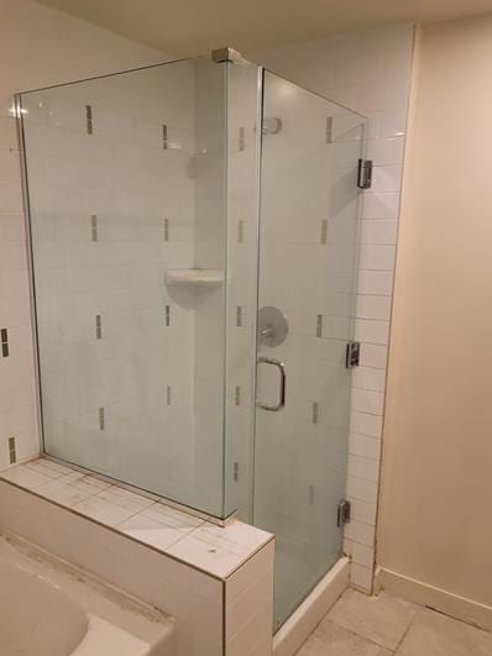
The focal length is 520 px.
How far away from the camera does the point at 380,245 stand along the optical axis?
2.12 metres

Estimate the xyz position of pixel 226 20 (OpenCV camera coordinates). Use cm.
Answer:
(-7, -114, 196)

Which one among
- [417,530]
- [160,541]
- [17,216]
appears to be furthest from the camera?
[417,530]

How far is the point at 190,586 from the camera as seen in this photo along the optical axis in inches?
56.4

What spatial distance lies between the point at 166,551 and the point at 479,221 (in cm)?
160

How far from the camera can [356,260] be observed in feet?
7.16

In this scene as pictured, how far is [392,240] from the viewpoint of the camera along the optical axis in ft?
6.86

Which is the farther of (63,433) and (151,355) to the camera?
(151,355)

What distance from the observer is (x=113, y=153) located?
2.13 metres

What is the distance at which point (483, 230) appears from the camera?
1970 millimetres

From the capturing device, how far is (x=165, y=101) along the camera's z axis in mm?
2286

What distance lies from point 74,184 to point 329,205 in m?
1.00

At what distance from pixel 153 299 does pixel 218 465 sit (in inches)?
39.1

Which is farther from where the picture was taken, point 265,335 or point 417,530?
point 417,530

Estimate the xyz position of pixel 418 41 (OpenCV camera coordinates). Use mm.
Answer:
(647, -1076, 1989)

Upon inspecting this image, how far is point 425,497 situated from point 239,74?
180cm

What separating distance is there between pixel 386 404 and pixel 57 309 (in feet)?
4.59

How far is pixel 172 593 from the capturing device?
148 centimetres

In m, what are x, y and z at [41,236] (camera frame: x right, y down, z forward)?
(-0.77, -0.34, 1.95)

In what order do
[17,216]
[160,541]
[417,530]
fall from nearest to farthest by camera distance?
1. [160,541]
2. [17,216]
3. [417,530]

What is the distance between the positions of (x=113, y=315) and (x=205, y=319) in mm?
529

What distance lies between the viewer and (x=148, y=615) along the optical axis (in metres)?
1.50
